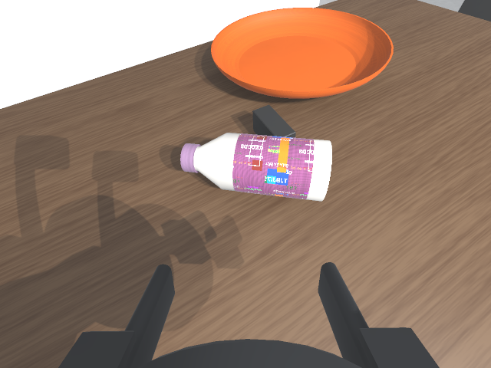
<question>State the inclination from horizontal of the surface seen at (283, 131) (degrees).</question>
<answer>1</answer>
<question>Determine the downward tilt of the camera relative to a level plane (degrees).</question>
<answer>54</answer>
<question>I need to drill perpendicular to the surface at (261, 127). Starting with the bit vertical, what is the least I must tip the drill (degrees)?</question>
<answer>89</answer>
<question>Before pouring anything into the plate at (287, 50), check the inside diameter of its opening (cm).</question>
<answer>27</answer>
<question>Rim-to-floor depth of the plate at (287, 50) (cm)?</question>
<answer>3</answer>
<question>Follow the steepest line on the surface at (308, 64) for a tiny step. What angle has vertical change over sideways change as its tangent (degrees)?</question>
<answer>0</answer>
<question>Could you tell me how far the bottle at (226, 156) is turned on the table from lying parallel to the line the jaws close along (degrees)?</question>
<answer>11</answer>
